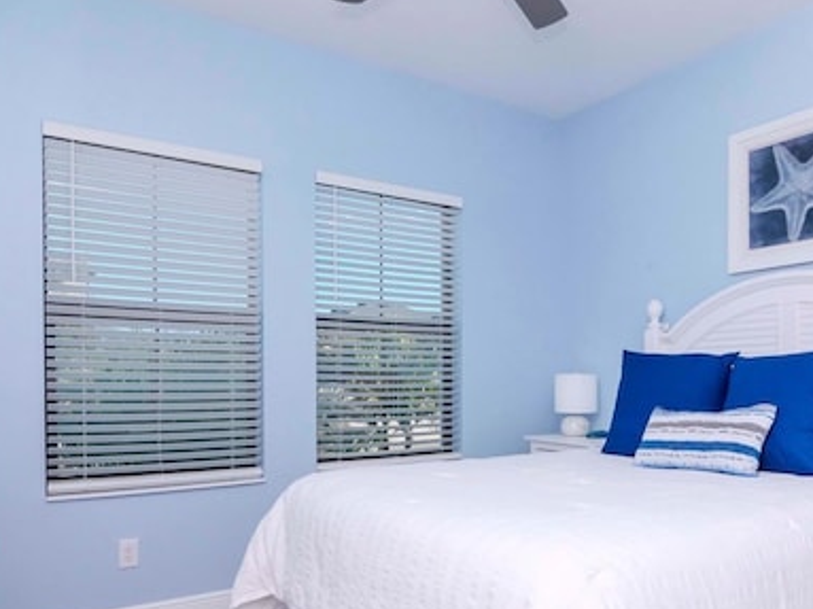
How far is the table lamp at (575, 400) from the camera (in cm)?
371.5
